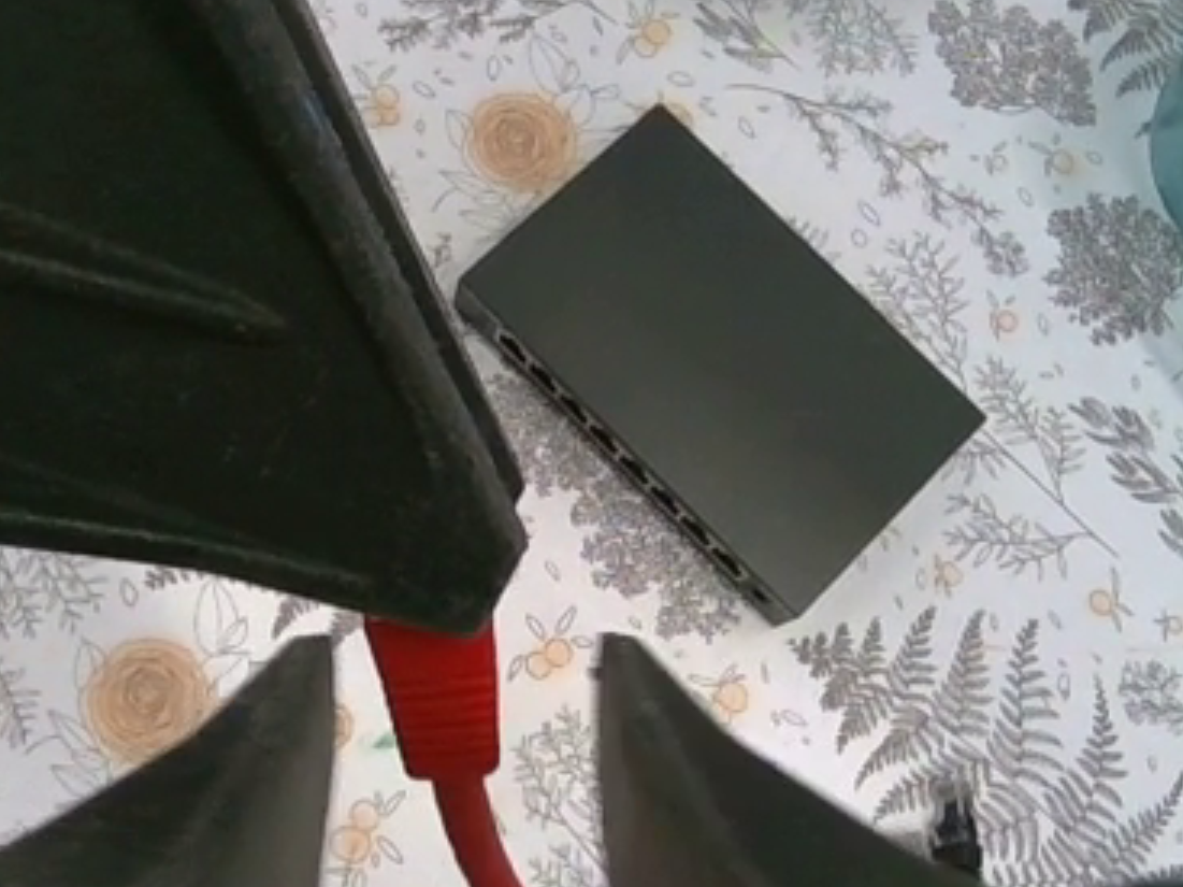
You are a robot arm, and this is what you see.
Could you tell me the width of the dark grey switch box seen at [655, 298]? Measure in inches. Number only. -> 4.0
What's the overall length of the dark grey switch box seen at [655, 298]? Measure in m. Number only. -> 0.157
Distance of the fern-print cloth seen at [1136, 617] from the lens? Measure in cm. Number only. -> 44.5
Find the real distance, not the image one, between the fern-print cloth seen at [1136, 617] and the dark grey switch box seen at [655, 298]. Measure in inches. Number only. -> 8.1
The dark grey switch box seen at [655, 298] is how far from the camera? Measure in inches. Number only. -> 16.8
